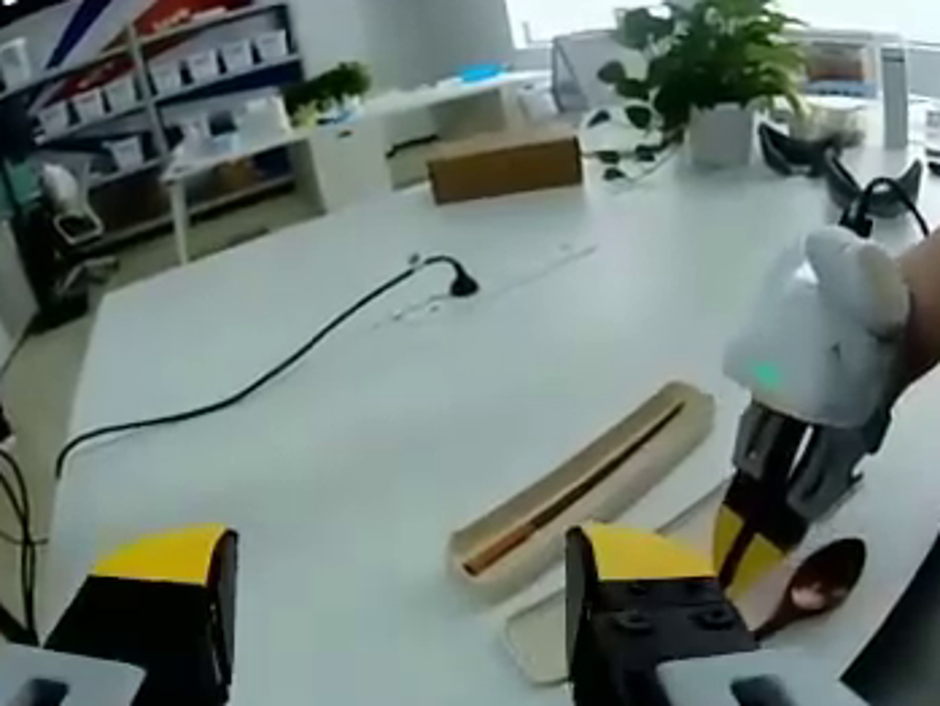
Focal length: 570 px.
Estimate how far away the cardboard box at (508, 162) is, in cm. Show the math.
Real size ≈ 29.7 cm
Endpoints: (429, 174), (578, 153)
Size in the image = √((578 − 429)² + (174 − 153)²) = 150 px
Depth = focal length × real size / size in the image = 570 × 29.7 / 150 = 112.9 cm
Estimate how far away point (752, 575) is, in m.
0.243
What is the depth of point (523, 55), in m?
4.705
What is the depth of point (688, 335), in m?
0.536
